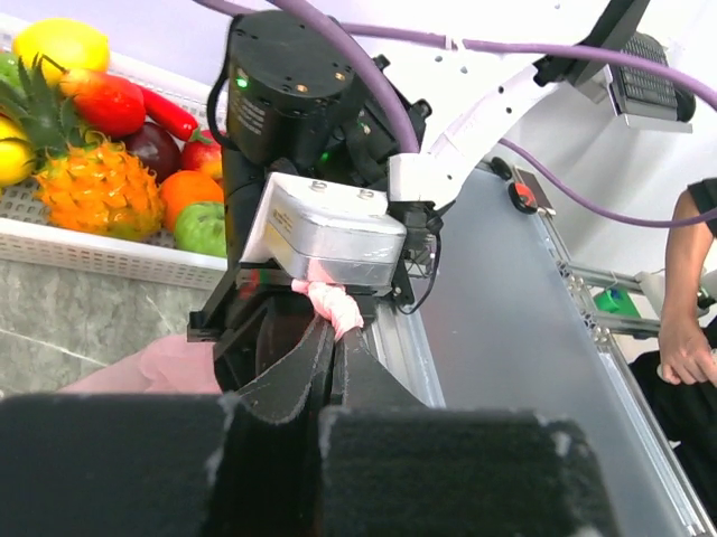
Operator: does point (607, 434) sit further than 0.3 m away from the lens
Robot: yep
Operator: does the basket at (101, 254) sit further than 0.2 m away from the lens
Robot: yep
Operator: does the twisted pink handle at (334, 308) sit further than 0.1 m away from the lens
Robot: yep
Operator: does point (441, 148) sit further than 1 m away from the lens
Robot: nope
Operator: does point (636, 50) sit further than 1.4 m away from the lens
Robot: nope
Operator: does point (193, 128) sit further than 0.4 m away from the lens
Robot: yep
